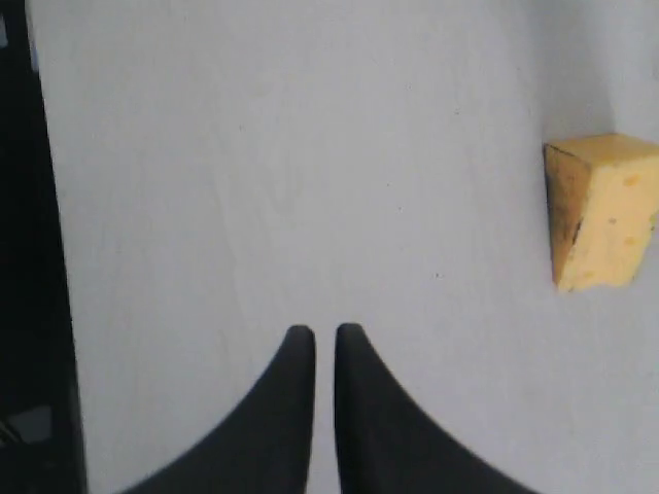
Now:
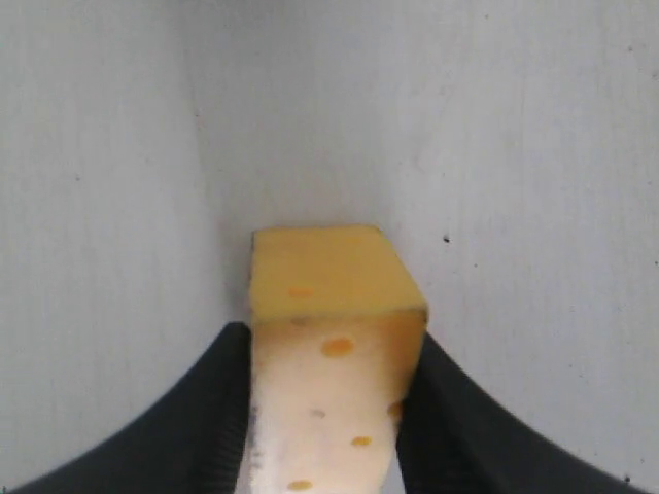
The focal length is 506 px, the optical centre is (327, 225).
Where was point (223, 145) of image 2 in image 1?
[537, 88]
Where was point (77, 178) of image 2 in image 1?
[462, 117]
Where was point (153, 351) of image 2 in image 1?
[511, 203]
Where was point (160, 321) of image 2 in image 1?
[512, 187]
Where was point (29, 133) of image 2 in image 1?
[436, 97]
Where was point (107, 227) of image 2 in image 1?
[480, 141]
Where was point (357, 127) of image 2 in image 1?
[616, 66]
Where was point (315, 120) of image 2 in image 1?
[589, 66]
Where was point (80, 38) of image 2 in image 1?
[456, 43]
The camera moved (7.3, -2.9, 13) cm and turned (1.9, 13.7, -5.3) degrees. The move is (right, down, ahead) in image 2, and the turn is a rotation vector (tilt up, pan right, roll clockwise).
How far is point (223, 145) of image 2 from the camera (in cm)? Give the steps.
Same point in image 1: (537, 88)
Lens distortion: small
Corrected for the turn = (537, 88) rotated by (-1.9, -13.7, 5.3) degrees = (415, 128)
Parallax in x = 415 - 223 = 192 px
Pixels from centre = 415 - 327 = 88 px
Depth = (focal length * move right - pixels from centre * move ahead) / parallax = (506 * 7.3 - 88 * 13) / 192 = (3693.8 - 1144) / 192 = 2549.8 / 192 = 13.3 cm
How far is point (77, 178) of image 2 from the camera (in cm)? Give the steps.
Same point in image 1: (462, 117)
Lens distortion: small
Corrected for the turn = (462, 117) rotated by (-1.9, -13.7, 5.3) degrees = (346, 145)
Parallax in x = 346 - 77 = 269 px
Pixels from centre = 346 - 327 = 19 px
Depth = (focal length * move right - pixels from centre * move ahead) / parallax = (506 * 7.3 - 19 * 13) / 269 = (3693.8 - 247) / 269 = 3446.8 / 269 = 12.8 cm
